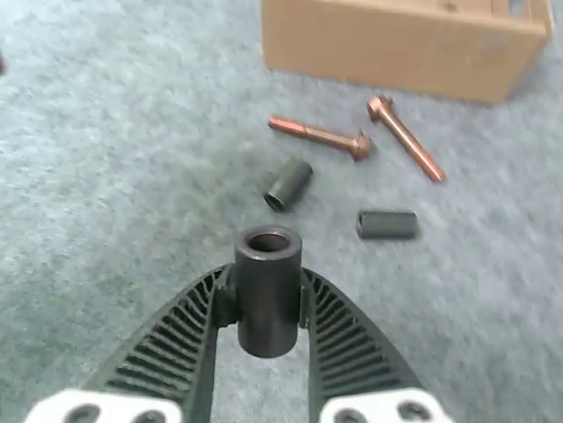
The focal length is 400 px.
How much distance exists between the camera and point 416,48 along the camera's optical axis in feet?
0.898

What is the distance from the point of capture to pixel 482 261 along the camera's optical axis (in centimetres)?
25.3

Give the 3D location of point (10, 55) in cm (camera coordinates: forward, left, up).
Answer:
(31.8, 22.6, 12.6)

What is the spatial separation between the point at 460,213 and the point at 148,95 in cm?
24.3

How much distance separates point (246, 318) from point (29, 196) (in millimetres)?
219

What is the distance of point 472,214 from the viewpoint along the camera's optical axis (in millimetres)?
267

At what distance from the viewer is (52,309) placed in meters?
0.231

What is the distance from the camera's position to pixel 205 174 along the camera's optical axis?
27.4 centimetres

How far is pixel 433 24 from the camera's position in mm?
255

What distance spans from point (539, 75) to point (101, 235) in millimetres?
356

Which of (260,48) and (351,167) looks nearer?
(351,167)

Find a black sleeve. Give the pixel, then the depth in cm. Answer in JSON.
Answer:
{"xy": [266, 287], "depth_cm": 11.1}

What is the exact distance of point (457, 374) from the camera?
0.222 m

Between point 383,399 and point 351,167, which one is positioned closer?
point 383,399

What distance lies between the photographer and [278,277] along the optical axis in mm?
110

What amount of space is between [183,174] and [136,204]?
3.6 cm

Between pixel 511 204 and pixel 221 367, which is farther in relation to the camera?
pixel 511 204

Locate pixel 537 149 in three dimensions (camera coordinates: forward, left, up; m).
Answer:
(0.293, -0.181, 0.046)
